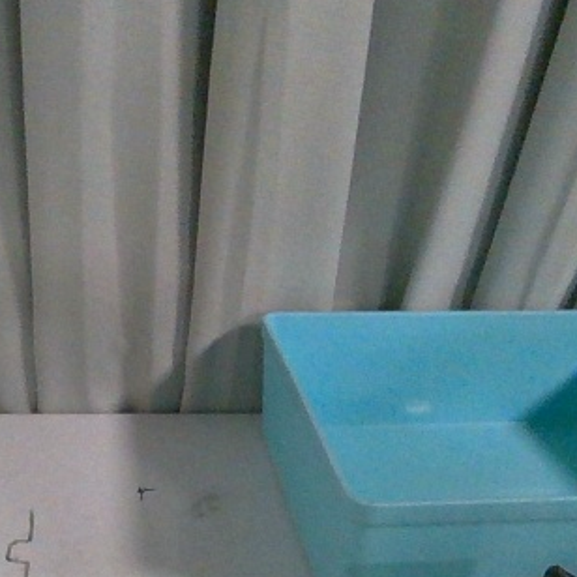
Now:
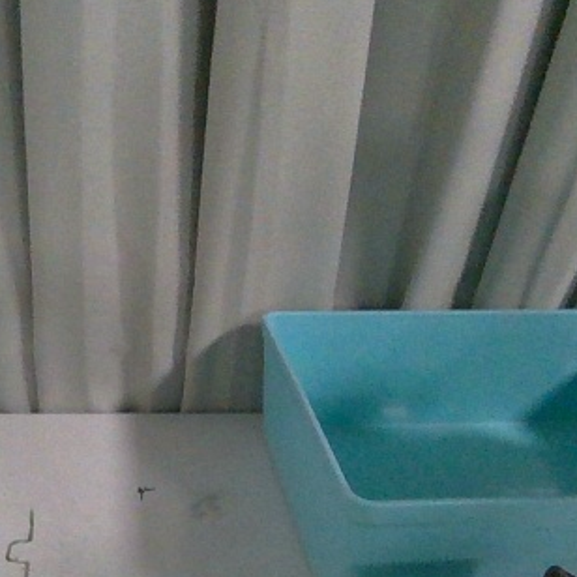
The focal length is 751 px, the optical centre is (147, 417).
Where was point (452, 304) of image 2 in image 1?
[451, 304]
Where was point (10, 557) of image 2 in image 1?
[10, 557]
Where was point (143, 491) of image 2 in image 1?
[143, 491]
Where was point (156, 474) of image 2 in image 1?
[156, 475]
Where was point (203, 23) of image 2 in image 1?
[202, 24]
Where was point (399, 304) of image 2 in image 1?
[399, 304]
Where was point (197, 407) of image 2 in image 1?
[197, 407]
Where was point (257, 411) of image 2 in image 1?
[257, 411]
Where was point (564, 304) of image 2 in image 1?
[564, 304]
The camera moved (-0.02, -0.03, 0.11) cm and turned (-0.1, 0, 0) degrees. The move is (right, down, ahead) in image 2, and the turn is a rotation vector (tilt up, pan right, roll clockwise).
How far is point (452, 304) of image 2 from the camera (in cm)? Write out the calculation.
In image 1: (451, 304)
Lens distortion: small
With the camera's turn undone = (451, 304) rotated by (0.1, 0, 0) degrees = (451, 303)
Disparity in x = 451 - 452 = -1 px, too small to triangulate
Estimated depth ~ 59.6 cm
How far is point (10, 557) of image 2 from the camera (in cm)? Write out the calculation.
In image 1: (10, 557)
Lens distortion: small
With the camera's turn undone = (10, 557) rotated by (0.1, 0, 0) degrees = (10, 556)
Disparity in y = 556 - 557 = -1 px, too small to triangulate
Estimated depth ~ 48.5 cm
